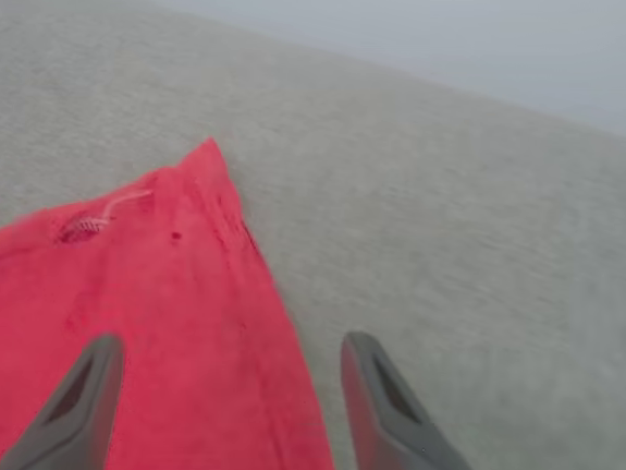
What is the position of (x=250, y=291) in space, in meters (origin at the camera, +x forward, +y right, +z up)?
(0.215, -0.025, -0.023)

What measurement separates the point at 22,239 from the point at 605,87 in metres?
0.40

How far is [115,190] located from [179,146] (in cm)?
4.1

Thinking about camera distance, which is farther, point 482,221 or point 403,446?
point 482,221

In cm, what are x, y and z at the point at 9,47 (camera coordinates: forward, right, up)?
(29.3, -17.5, 11.0)

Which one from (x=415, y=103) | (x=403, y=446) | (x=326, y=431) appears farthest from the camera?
(x=415, y=103)

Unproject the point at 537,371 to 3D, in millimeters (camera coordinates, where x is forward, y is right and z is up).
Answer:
(217, 83, -51)

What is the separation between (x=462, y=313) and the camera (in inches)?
8.89

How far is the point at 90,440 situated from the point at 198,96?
228 mm

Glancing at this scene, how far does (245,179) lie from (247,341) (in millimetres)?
81

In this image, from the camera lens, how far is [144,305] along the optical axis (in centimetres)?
21.0

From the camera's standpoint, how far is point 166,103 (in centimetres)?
27.5

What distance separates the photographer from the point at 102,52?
294mm

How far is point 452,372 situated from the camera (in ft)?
0.70

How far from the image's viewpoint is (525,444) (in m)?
0.20

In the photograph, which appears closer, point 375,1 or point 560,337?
point 560,337

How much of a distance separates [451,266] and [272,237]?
75 mm

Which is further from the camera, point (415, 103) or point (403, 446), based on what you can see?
point (415, 103)

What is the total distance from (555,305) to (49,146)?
0.781ft

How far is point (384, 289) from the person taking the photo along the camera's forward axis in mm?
227

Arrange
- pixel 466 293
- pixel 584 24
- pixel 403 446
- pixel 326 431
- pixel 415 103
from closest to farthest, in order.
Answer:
pixel 403 446
pixel 326 431
pixel 466 293
pixel 415 103
pixel 584 24

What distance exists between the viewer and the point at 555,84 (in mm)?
433

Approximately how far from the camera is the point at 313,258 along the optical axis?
231 mm
